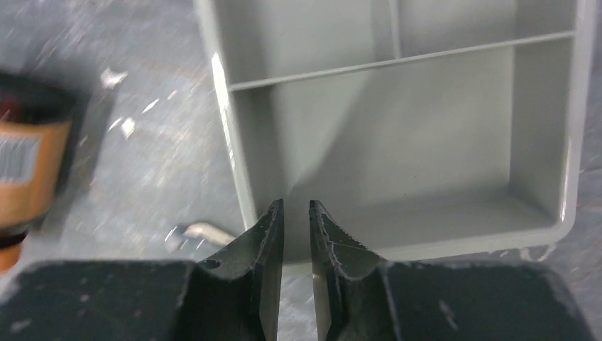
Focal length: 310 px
**Question:** What's the range from the camera to the surface at (466, 165)?
**Answer:** 16.2 cm

**Question:** depth of the surface at (431, 77)
**Answer:** 15.0 cm

**Question:** Need depth of the surface at (235, 197) from the camera.
**Answer:** 17.1 cm

**Question:** Between the surface at (286, 298) and the surface at (154, 127), what's closest to the camera?
**Answer:** the surface at (154, 127)

**Question:** Identify whichever of the surface at (147, 155) and the surface at (126, 270) lies farther from the camera.
**Answer:** the surface at (147, 155)

**Question:** Measure the straight-line distance from the surface at (235, 197) to the surface at (147, 155).
**Answer:** 5.2 cm

